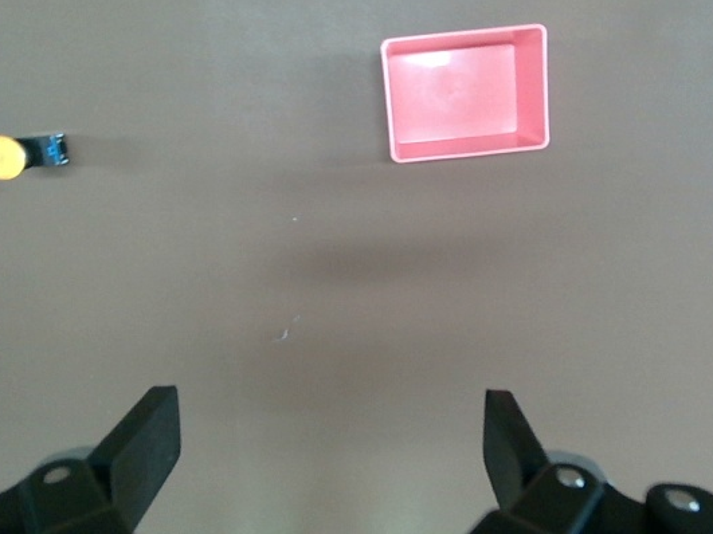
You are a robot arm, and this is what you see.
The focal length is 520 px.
Image-frame vertical shift to point the gripper at the pink bin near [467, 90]:
up
Image-frame vertical shift to point the gripper at the yellow button:
up
the yellow button lateral offset relative to the gripper (centimetres; use signs: + is left):
31
gripper lateral delta to the pink bin (centimetres; positive means left):
-11
the pink bin approach-axis distance ahead of gripper (centimetres):
38
